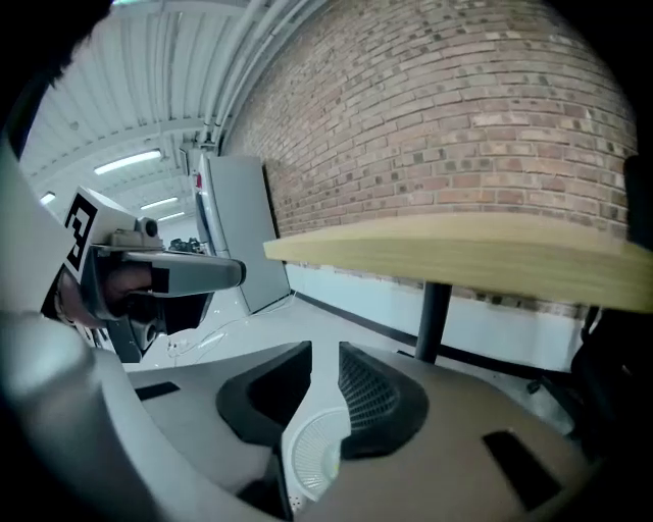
Of the pair the spot at column 291, row 165 and the spot at column 382, row 332, the one farther out is the spot at column 291, row 165.
The distance of the spot at column 382, row 332 from the spot at column 285, row 319 is about 0.80 metres.
The distance between the lens and the spot at column 450, row 199 is 0.50 metres.
The front-to-back separation from the spot at column 352, row 332 back to the spot at column 285, row 319 is 0.27 metres.
Of the spot at column 393, row 168 and the spot at column 271, row 227, the one sitting further away is the spot at column 271, row 227.
The spot at column 352, row 332 and the spot at column 450, row 199 are 0.95 metres apart.
